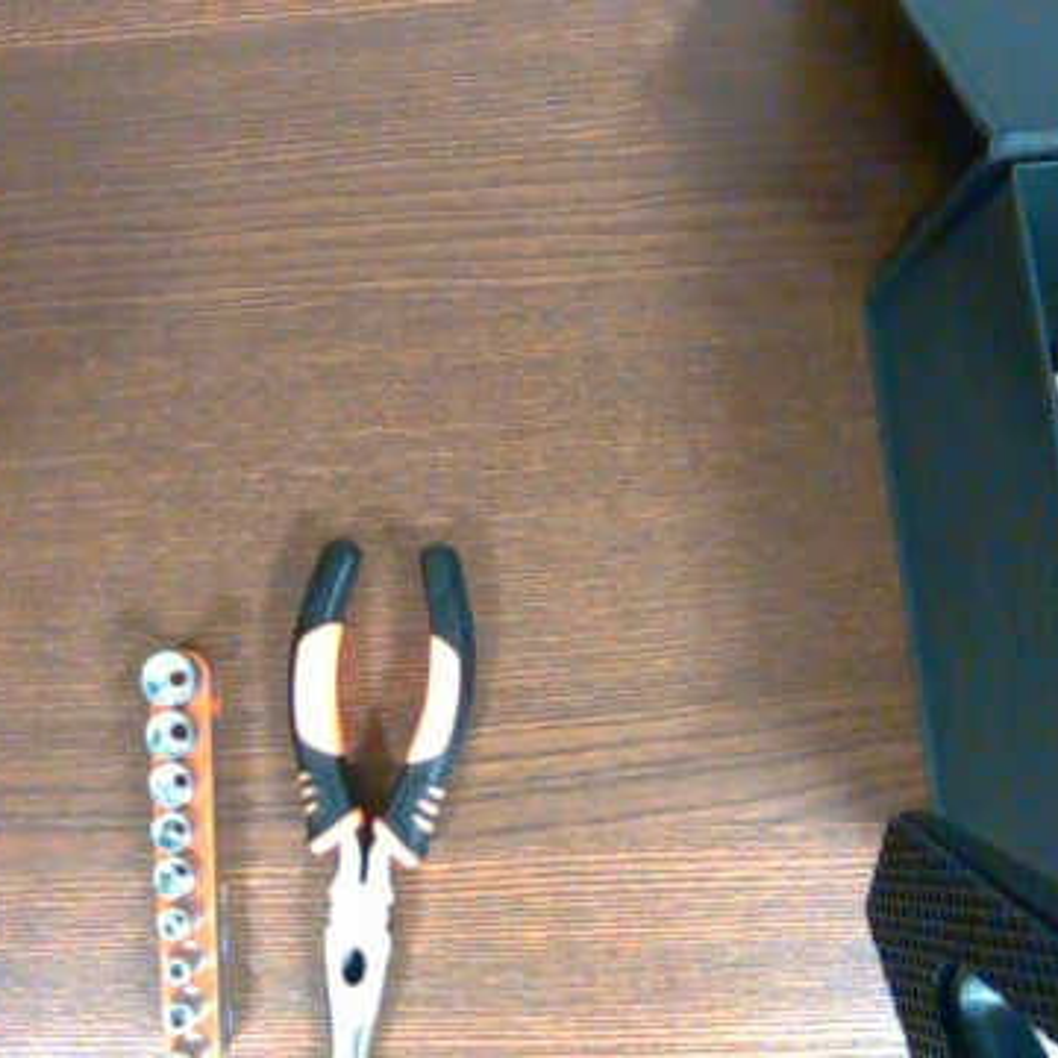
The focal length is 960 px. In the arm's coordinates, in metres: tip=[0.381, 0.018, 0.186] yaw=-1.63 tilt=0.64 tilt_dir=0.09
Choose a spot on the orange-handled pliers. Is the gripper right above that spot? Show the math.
Orange-handled pliers: pixel (374, 839)
Going straight down, the gripper lands at: (493, 754)
Error right in the picture: about -0.033 m
Error up in the picture: about -0.024 m
Picture right, in the arm's axes = (cos(yaw), sin(yaw)) = (cos(-1.63), sin(-1.63)) = (-0.059, -0.998)
Picture up, in the arm's axes = (-sin(yaw), cos(yaw)) = (0.998, -0.059)
Move = error right * picture right + error up * picture up = -0.033 * (-0.059, -0.998) + (-0.024) * (0.998, -0.059) = (-0.022, 0.034) m
Target = tip + move = (0.381, 0.018) + (-0.022, 0.034) = (0.359, 0.052) m
Length of the move = sqrt((-0.022)^2 + 0.034^2) = 0.040 m
Lined up (within 0.02 m)? 0.040 >= 0.02, so no
